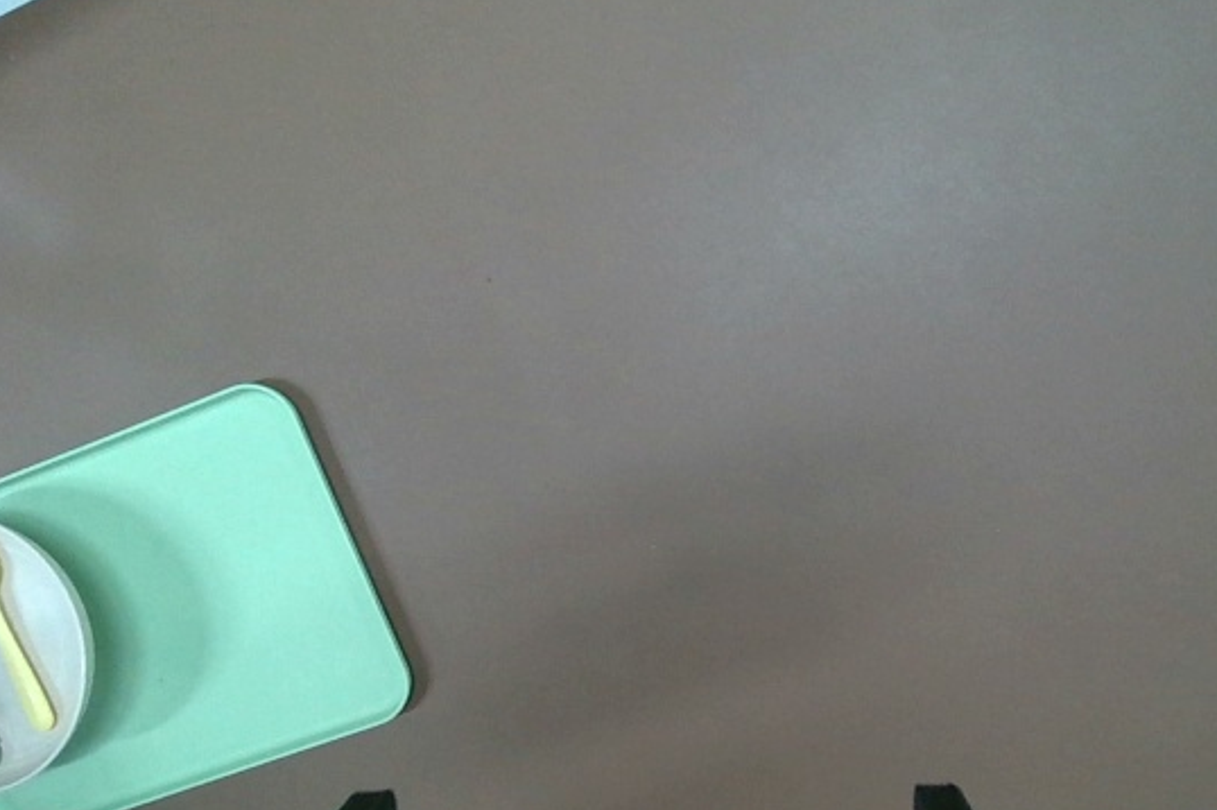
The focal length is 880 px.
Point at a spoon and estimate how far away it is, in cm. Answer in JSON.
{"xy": [28, 686], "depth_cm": 64.8}
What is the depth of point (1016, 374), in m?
0.58
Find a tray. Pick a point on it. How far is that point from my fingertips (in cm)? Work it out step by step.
Where the fingertips would meet: at (658, 799), depth ≈ 16.4 cm
Tray: at (195, 528), depth ≈ 63.8 cm
Forward = object depth - fingertip depth = 63.8 - 16.4 = 47.4 cm
Right of the fingertips ≈ -37.1 cm
Down from the fingertips ≈ -2.5 cm
Distance = √(forward² + right² + down²) = √(47.4² + (-37.1)² + (-2.5)²) = 60.2 cm
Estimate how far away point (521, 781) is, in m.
0.66
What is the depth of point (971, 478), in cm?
59.7
